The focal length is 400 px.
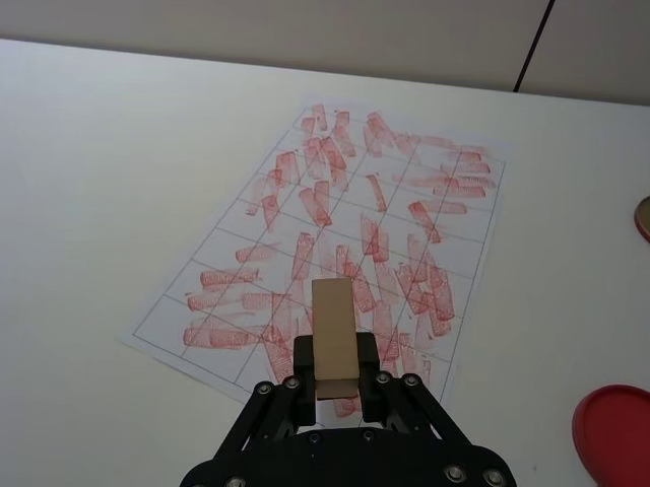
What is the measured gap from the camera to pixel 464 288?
0.285 metres

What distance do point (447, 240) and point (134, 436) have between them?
24.8 centimetres

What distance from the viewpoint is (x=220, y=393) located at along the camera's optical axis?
24.4cm

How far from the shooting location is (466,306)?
0.278 m

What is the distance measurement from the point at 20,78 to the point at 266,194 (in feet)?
1.138

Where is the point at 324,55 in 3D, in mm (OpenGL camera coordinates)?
(-3, 205, -431)

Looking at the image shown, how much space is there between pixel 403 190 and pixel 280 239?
112 mm

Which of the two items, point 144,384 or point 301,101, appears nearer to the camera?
point 144,384

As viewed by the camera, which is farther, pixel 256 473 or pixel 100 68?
pixel 100 68

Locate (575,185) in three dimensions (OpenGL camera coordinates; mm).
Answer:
(212, 50, -338)

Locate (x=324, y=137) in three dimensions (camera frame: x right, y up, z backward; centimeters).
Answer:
(-0.3, 10.0, -37.4)

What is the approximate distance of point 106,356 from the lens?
0.854 feet

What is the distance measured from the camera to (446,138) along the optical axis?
14.63 inches

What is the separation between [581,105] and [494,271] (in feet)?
0.767

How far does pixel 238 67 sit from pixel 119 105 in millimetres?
133

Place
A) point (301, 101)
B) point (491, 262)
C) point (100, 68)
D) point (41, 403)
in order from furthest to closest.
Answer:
point (100, 68)
point (301, 101)
point (491, 262)
point (41, 403)

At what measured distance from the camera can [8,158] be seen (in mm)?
368

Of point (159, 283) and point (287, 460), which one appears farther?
point (159, 283)

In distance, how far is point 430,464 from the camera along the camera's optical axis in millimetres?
105

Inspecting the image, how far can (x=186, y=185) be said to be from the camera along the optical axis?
34.3 cm

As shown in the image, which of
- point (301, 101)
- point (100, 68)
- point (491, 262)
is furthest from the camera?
point (100, 68)

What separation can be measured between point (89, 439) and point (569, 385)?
29.3 centimetres

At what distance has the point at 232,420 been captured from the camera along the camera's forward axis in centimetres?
23.5
